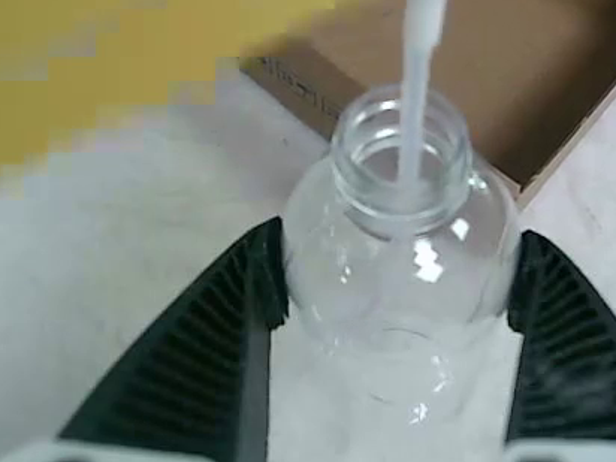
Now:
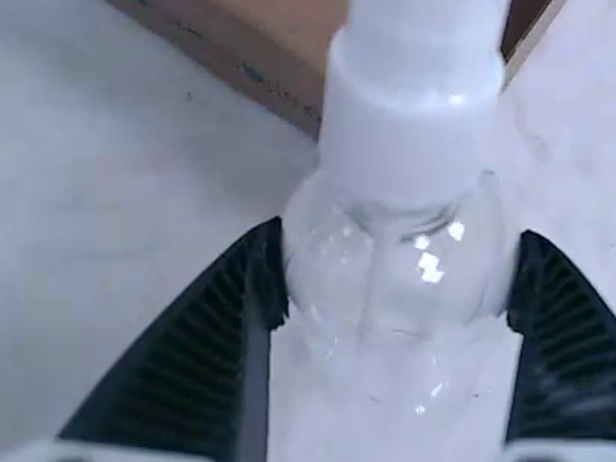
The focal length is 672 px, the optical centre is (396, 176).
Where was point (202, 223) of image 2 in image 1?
hidden
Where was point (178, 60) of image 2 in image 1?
[281, 114]
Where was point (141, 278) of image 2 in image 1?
hidden
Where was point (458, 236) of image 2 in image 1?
moved
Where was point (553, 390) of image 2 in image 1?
on the gripper
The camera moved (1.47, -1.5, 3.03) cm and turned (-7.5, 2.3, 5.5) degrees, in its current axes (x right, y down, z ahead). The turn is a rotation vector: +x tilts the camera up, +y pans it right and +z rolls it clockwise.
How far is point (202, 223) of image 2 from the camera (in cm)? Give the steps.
In image 1: hidden, so can't triangulate
Depth: about 21.6 cm
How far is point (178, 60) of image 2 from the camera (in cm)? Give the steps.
In image 1: (281, 114)
Lens distortion: small
Corrected for the turn = (281, 114) rotated by (7.5, -2.3, -5.5) degrees = (241, 36)
Shift in x = 241 - 178 = 63 px
Pixels from centre = 241 - 396 = -155 px
Depth = (focal length * move right - pixels from centre * move ahead) / shift = (672 * 1.47 - (-155) * 3.03) / 63 = (987.84 - (-469.65)) / 63 = 1457.49 / 63 = 23.1 cm
